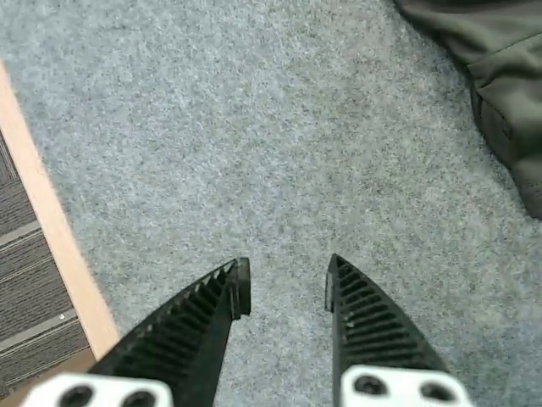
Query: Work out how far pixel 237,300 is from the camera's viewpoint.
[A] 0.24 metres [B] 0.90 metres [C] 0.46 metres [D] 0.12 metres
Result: D
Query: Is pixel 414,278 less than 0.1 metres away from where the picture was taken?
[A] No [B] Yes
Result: A
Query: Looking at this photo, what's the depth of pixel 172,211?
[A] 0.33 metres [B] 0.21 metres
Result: B
